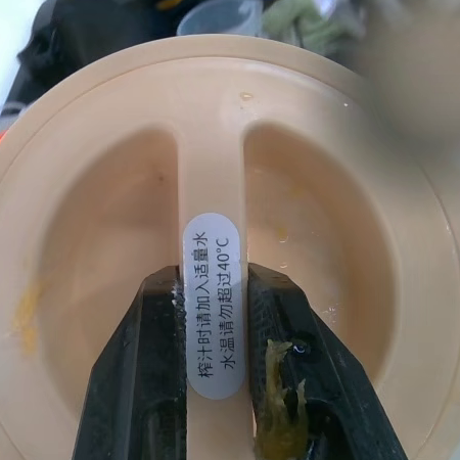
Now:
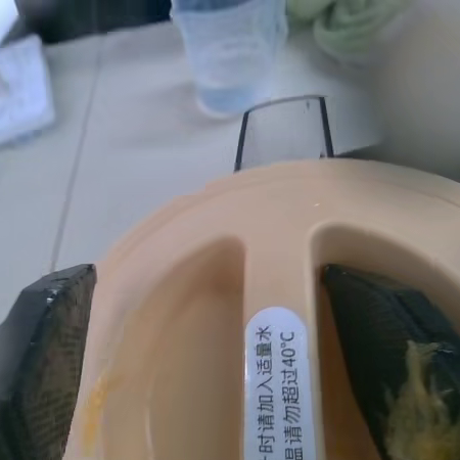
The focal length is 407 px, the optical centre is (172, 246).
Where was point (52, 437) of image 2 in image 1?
on the gripper
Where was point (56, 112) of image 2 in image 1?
hidden
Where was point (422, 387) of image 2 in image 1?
on the gripper
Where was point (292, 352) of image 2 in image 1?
moved
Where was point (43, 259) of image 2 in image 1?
hidden
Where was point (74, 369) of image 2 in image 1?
on the gripper
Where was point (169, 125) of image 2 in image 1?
hidden
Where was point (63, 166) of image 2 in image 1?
hidden
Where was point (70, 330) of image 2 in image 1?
on the gripper
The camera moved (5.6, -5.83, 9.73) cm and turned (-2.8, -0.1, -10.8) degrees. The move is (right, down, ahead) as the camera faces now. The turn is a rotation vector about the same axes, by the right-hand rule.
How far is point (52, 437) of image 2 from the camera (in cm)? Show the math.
In image 1: it moves with the camera, so can't triangulate
Estimated depth ≈ 6.9 cm
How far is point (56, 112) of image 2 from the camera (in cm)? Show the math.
In image 1: hidden, so can't triangulate
Estimated depth ≈ 47.6 cm
